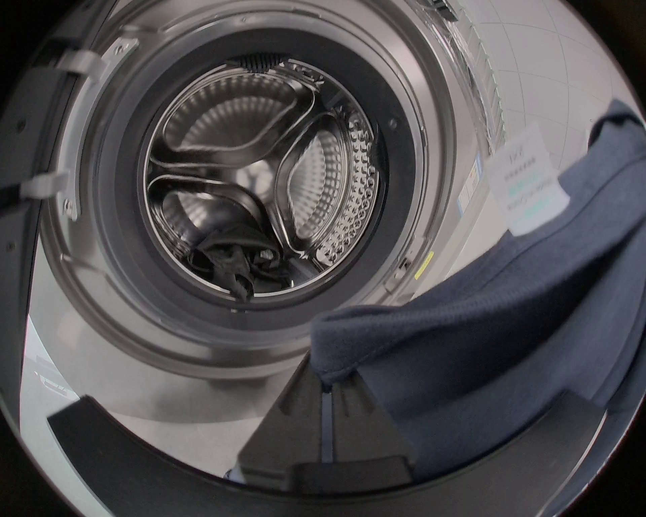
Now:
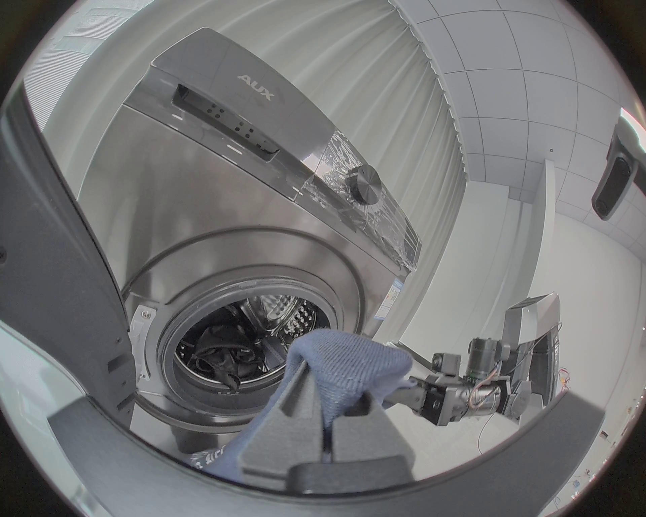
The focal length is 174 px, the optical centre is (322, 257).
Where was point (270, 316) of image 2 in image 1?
[300, 233]
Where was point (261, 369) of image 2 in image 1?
[286, 284]
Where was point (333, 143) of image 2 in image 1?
out of view
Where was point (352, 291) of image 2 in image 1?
[438, 132]
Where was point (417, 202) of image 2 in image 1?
hidden
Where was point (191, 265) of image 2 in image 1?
out of view
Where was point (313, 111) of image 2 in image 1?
out of view
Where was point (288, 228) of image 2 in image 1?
out of view
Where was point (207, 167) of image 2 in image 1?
out of view
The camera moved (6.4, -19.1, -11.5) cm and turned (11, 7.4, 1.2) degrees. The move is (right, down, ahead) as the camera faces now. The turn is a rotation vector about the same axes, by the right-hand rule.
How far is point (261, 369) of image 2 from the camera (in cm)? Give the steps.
Same point in image 1: (286, 284)
Lens distortion: too large to triangulate
Depth ≈ 41.5 cm
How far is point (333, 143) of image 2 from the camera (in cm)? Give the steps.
Same point in image 1: out of view, so can't triangulate
Depth ≈ 19.7 cm
